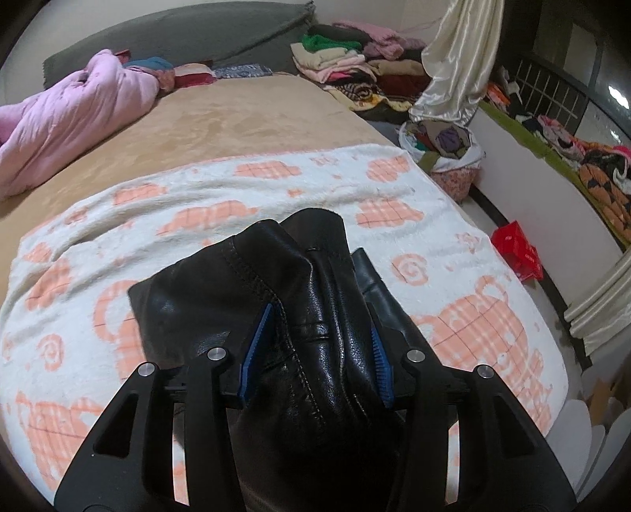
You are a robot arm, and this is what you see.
Seen from the camera, the spot at pixel (485, 223) lies at a depth of 1.40 meters.
Measured from the camera, the spot at pixel (503, 215) is 1.32 meters away.
In this image, the depth of the spot at pixel (448, 182) is roughly 1.26 meters.
Between the spot at pixel (385, 134) and the spot at pixel (314, 70), the object deeper in the scene is the spot at pixel (385, 134).
The spot at pixel (314, 449) sits 0.07 meters from the camera.
The spot at pixel (512, 193) is at a depth of 1.19 meters.
The estimated distance from the spot at pixel (512, 193) to the spot at pixel (385, 134) is 0.96 meters.
